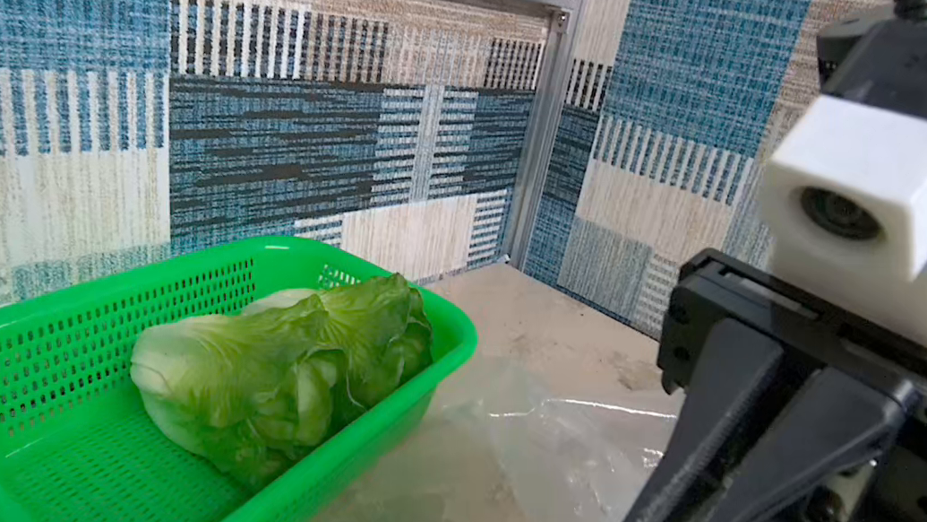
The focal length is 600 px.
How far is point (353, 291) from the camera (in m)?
0.527
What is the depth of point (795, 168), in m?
0.140
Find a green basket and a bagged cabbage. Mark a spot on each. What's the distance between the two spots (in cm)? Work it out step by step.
Green basket: pixel (10, 393), depth ≈ 41.4 cm
Bagged cabbage: pixel (255, 386), depth ≈ 40.5 cm
Gap across the image ≈ 17.1 cm
Depth gap = 41.4 - 40.5 = 0.9 cm
Distance = √(gap across the image² + depth gap²) = √(17.1² + 0.9²) = 17.1 cm
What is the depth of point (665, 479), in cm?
17.5
